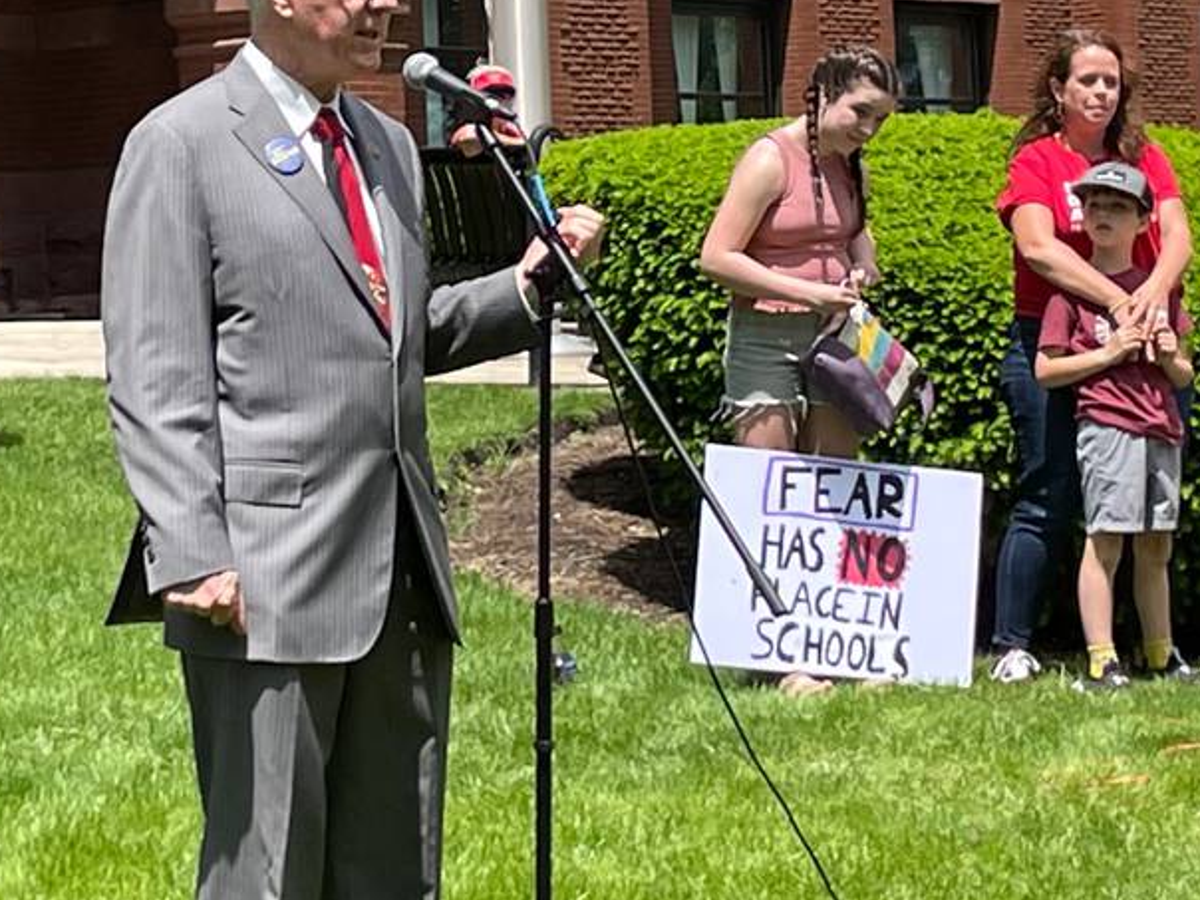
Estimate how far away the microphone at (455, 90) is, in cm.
481.2
